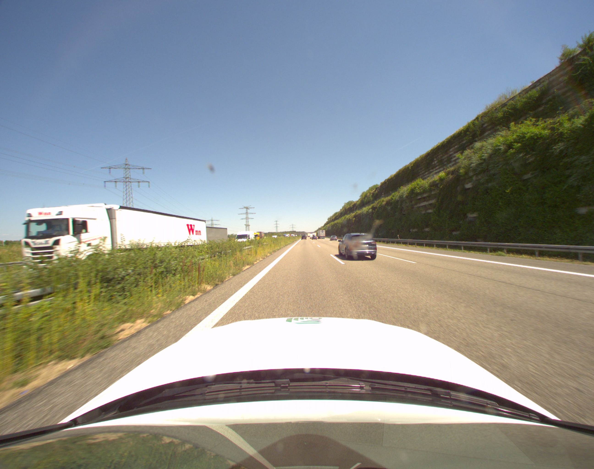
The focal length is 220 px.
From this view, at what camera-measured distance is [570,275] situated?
24.7 feet

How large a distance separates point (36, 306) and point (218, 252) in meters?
6.96

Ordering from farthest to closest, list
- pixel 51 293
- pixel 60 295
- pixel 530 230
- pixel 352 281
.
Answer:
pixel 530 230
pixel 352 281
pixel 51 293
pixel 60 295

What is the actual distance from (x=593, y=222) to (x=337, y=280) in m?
16.2

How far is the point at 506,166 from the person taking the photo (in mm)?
18516

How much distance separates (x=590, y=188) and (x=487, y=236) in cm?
741

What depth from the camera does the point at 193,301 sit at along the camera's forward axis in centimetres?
524

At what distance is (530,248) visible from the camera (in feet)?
42.6

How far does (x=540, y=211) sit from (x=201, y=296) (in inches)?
855

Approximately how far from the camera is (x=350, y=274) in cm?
858

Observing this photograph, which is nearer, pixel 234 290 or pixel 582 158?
pixel 234 290

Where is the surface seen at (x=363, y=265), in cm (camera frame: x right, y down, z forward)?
(310, 157, 1100)

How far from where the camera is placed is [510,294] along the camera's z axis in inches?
213

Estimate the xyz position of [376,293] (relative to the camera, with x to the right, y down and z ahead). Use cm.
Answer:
(193, 153, 570)

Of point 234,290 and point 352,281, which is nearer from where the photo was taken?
point 234,290

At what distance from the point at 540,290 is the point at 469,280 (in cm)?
153

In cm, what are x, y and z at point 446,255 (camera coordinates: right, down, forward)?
(1002, 153, 1530)

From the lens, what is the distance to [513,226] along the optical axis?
16.9m

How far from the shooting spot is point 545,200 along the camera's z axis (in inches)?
605

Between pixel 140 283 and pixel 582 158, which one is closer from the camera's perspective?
pixel 140 283

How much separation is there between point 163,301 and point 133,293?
34.0 inches

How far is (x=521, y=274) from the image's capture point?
309 inches

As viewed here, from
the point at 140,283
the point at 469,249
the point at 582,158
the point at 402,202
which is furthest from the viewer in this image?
the point at 402,202
